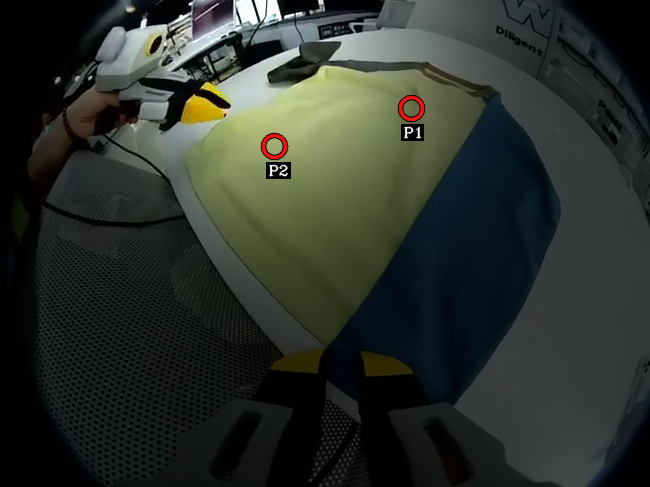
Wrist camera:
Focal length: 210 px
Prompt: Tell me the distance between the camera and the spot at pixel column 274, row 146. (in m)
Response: 0.19 m.

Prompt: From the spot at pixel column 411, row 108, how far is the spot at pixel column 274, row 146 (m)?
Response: 0.16 m.

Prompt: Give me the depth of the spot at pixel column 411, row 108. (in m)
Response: 0.20 m.

